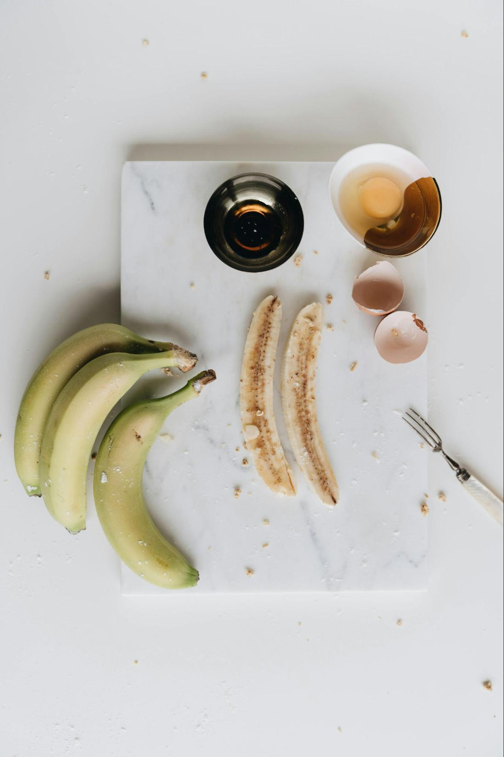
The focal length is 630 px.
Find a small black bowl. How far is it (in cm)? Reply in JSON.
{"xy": [254, 222], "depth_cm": 50.9}
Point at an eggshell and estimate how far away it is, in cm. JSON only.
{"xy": [379, 289], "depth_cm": 51.5}
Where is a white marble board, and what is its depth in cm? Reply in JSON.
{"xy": [211, 419], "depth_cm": 52.2}
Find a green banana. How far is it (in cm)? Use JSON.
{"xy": [128, 490], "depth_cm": 49.5}
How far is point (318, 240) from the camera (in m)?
0.53
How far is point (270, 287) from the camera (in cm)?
52.7
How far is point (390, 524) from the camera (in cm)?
52.2
